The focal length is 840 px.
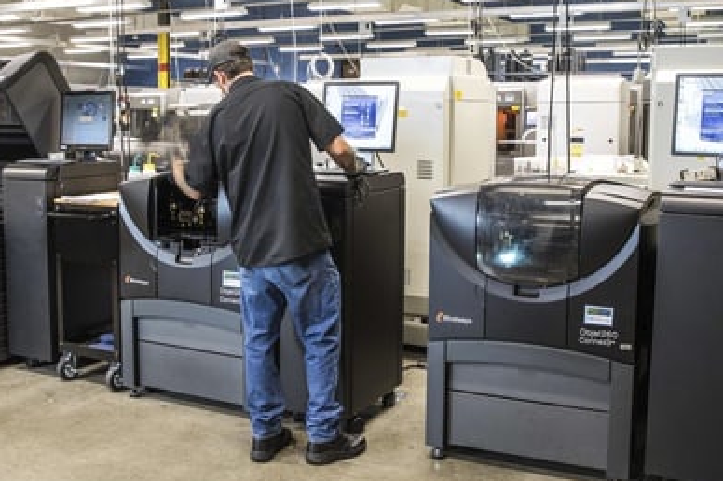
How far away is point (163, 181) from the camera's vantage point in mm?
3729

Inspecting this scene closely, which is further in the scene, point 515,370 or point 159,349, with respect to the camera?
point 159,349

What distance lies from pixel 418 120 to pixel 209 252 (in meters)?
1.59

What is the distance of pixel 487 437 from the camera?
324 cm

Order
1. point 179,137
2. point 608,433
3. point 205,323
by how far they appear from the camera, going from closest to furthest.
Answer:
point 608,433 → point 205,323 → point 179,137

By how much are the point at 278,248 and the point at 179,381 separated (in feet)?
3.67

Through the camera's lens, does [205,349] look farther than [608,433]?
Yes

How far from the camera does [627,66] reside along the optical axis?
2253cm

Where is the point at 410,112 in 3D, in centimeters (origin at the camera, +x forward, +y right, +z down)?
(469, 27, -71)

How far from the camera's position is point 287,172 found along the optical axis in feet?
10.1

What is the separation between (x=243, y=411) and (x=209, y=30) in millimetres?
10507

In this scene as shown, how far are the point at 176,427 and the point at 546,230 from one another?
5.79ft

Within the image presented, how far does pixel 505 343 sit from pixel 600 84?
3.93 meters

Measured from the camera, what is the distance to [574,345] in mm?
3025

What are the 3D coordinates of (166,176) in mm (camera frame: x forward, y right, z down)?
(3732, -880, -290)

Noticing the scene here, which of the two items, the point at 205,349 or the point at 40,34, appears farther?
the point at 40,34

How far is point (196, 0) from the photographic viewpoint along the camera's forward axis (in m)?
15.4

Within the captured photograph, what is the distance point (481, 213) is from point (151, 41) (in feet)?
55.6

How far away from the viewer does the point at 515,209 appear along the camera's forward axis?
3044mm

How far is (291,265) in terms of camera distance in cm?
312

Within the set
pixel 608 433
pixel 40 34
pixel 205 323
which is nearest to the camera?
pixel 608 433

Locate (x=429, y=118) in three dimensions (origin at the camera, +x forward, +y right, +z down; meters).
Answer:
(4.66, 0.37, -0.68)

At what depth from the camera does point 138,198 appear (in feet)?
12.3
